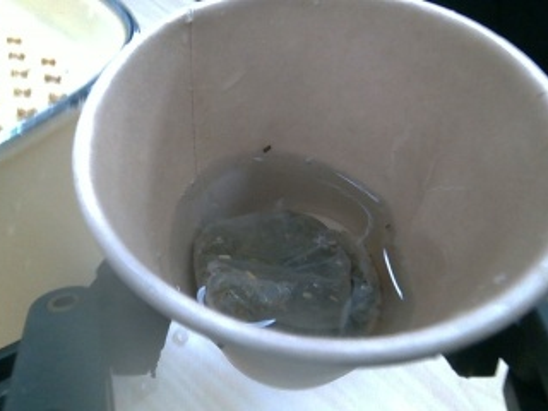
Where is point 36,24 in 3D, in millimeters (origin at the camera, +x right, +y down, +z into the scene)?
(-97, -74, 146)

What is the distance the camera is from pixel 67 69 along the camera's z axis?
13.8cm

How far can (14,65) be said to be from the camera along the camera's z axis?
132mm

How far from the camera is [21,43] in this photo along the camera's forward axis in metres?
0.14

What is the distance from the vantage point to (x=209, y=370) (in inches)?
7.34

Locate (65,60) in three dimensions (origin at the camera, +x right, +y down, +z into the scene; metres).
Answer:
(-0.081, -0.056, 0.140)

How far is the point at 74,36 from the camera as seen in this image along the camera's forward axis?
0.14 meters

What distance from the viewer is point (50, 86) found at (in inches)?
5.12

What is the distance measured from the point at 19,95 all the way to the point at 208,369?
14.7 centimetres

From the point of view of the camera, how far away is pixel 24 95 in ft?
0.42

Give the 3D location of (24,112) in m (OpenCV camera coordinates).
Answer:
(-0.085, -0.032, 0.122)

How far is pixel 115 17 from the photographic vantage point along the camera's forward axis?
0.12 metres

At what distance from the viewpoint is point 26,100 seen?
0.12 m
